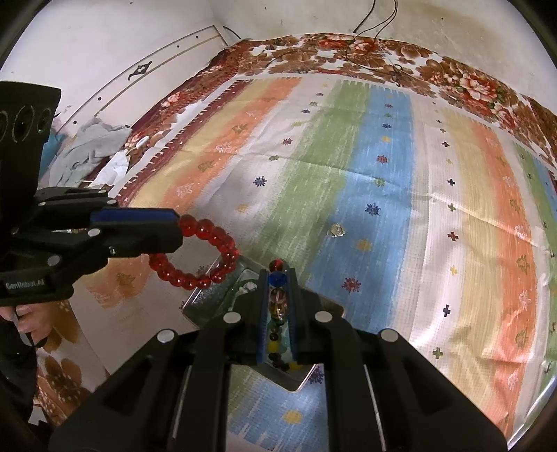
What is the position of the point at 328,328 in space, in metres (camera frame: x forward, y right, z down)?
(0.072, 0.019, 0.038)

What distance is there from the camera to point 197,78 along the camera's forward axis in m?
0.77

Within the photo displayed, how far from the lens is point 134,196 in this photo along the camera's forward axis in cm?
40.3

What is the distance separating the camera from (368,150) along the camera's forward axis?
35.5cm

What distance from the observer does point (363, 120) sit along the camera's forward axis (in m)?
0.41

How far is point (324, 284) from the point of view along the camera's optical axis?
25.4cm

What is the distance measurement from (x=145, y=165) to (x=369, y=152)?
534 millimetres

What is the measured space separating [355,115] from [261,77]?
0.43 metres

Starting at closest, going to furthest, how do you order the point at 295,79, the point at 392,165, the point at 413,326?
the point at 413,326
the point at 392,165
the point at 295,79

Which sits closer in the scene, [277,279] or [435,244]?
[277,279]

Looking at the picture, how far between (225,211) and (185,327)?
0.622 feet

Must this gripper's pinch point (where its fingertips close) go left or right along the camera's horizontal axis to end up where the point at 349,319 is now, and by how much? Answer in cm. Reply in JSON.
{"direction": "right", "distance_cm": 8.1}

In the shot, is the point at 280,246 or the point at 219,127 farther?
the point at 219,127

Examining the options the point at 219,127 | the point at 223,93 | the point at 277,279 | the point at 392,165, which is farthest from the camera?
the point at 223,93

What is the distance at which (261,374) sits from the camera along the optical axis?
151 millimetres

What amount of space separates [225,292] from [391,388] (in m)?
0.23

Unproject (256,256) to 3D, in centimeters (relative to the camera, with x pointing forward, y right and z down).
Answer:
(29.1, -3.0, 4.3)

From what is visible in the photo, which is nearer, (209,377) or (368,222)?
(209,377)

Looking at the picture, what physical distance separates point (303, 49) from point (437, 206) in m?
0.87

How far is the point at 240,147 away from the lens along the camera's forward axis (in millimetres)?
423

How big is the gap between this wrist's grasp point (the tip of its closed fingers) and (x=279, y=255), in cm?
15.8

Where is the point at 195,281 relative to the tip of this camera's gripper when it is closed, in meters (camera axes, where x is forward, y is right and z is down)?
(0.006, -0.058, 0.002)

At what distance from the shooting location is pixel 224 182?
0.37 metres

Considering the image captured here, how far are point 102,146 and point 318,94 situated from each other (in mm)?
733

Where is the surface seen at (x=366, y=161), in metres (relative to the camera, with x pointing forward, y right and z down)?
(0.342, 0.154, -0.112)

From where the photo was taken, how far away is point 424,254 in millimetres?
239

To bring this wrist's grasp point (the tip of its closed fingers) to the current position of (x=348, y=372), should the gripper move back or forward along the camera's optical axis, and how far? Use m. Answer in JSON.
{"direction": "back", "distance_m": 0.078}
